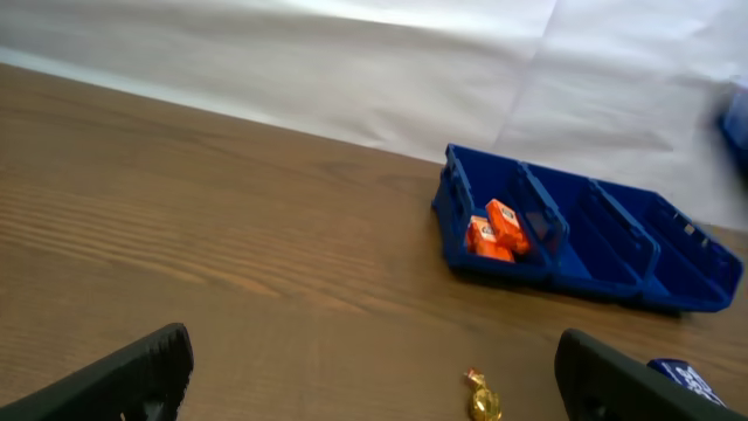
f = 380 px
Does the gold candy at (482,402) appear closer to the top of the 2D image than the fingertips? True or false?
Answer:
False.
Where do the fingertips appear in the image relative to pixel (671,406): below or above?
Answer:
Above.
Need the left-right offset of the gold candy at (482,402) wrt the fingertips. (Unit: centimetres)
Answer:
Right by 7.4 centimetres.
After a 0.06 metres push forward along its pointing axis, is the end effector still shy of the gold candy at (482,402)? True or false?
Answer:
True.
